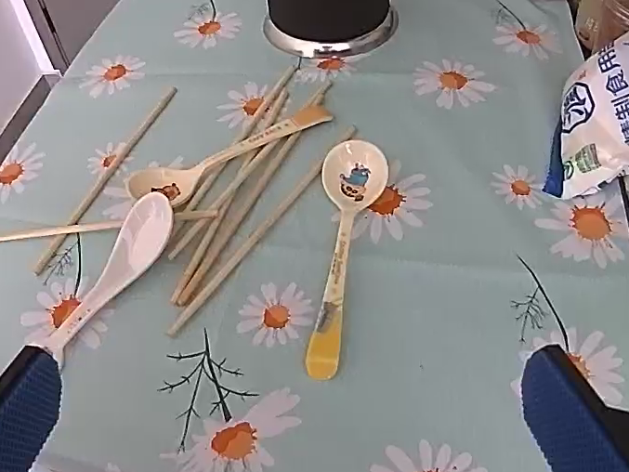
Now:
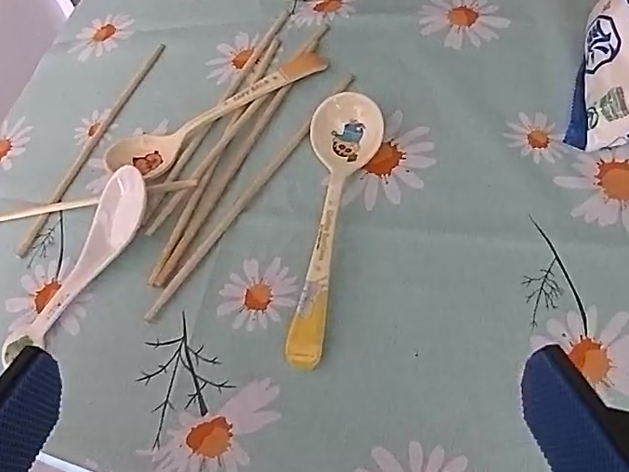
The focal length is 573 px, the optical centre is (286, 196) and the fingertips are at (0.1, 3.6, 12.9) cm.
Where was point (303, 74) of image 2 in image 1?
[311, 123]
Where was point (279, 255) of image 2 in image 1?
[294, 281]
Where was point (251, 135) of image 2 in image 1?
[265, 174]
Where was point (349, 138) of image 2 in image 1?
[355, 181]
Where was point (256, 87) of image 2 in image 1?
[269, 132]
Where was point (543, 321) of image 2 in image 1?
[529, 339]
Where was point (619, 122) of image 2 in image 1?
[591, 173]
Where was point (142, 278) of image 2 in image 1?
[164, 297]
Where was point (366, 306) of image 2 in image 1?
[375, 325]
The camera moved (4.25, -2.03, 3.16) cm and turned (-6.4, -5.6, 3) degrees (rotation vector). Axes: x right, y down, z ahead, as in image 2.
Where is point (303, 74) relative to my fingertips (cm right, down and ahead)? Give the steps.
Match in image 1: (311, 123)
Lens distortion: small
With the camera's turn undone = (311, 123) rotated by (6.4, 5.6, -3) degrees = (363, 53)
Shift in x = 363 - 303 = 60 px
Pixels from centre = 363 - 286 = 77 px
Depth = (focal length * move right - pixels from centre * move ahead) / shift = (573 * 4.25 - 77 * 3.16) / 60 = (2435.25 - 243.32) / 60 = 2191.93 / 60 = 36.5 cm
Right of the camera = (x - centre x) * depth / focal length = (303 - 286) * 36.5 / 573 = 1.1 cm
Down from the camera = (y - centre y) * depth / focal length = (74 - 196) * 36.5 / 573 = -7.8 cm
Offset = (right, down, depth) - fingertips = (1.1, -7.8, 36.5) - (0.1, 3.6, 12.9) = (1.0, -11.4, 23.6) cm
Between the fingers? no
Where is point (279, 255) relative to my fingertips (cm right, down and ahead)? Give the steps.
Match in image 1: (294, 281)
Lens distortion: small
With the camera's turn undone = (294, 281) rotated by (6.4, 5.6, -3) degrees = (353, 215)
Shift in x = 353 - 279 = 74 px
Pixels from centre = 353 - 286 = 67 px
Depth = (focal length * move right - pixels from centre * move ahead) / shift = (573 * 4.25 - 67 * 3.16) / 74 = (2435.25 - 211.72) / 74 = 2223.53 / 74 = 30.0 cm
Right of the camera = (x - centre x) * depth / focal length = (279 - 286) * 30.0 / 573 = -0.4 cm
Down from the camera = (y - centre y) * depth / focal length = (255 - 196) * 30.0 / 573 = 3.1 cm
Offset = (right, down, depth) - fingertips = (-0.4, 3.1, 30.0) - (0.1, 3.6, 12.9) = (-0.5, -0.5, 17.1) cm
Between the fingers? no
